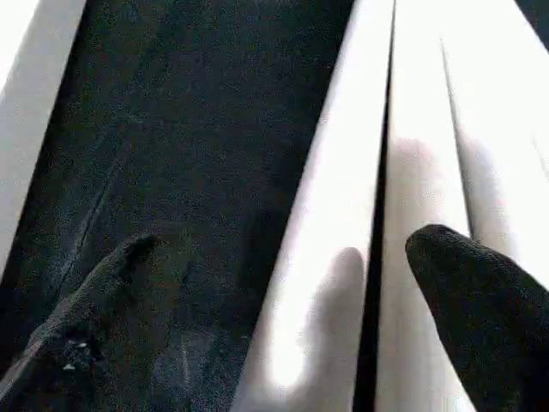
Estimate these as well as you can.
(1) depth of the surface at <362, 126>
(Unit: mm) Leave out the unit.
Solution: 171
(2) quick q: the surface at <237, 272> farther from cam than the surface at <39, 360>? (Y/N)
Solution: Y
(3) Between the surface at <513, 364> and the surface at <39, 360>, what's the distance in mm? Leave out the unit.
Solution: 85
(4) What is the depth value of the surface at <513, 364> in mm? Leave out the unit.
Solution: 66
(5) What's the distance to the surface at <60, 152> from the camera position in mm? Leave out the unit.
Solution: 197
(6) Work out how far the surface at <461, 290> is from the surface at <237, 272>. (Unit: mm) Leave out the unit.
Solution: 112
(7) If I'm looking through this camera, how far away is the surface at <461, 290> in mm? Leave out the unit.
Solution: 82
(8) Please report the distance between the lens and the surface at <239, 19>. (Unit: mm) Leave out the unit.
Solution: 271
